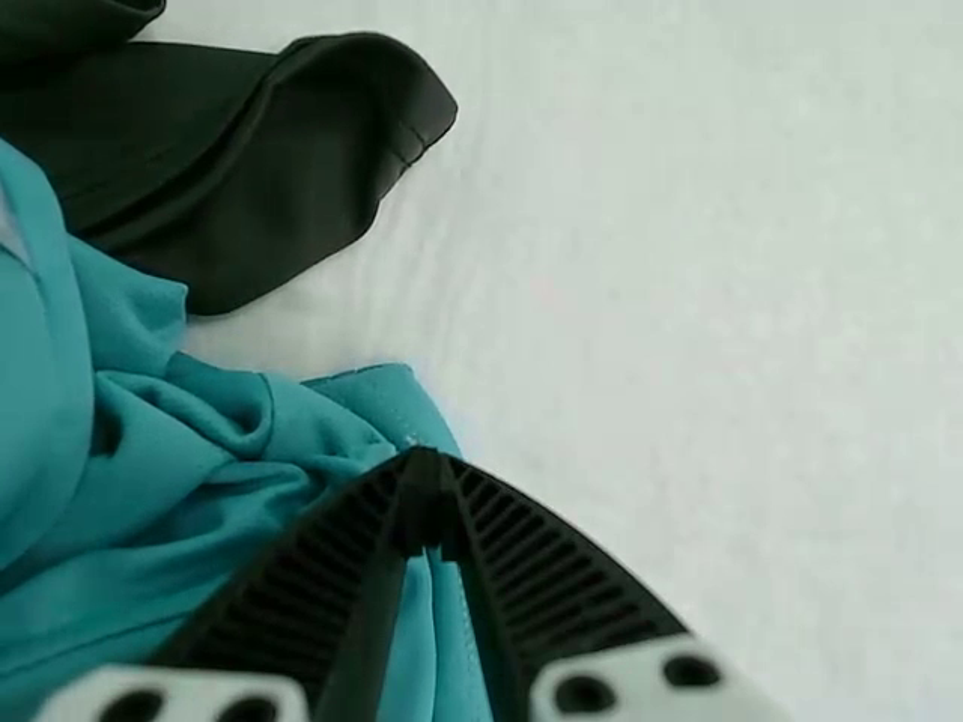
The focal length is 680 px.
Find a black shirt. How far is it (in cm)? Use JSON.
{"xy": [226, 151], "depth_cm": 15.2}
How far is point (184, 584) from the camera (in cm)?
12.7
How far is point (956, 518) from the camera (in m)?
0.160
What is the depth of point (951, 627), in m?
0.156
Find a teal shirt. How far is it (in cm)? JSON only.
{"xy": [151, 482], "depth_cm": 12.6}
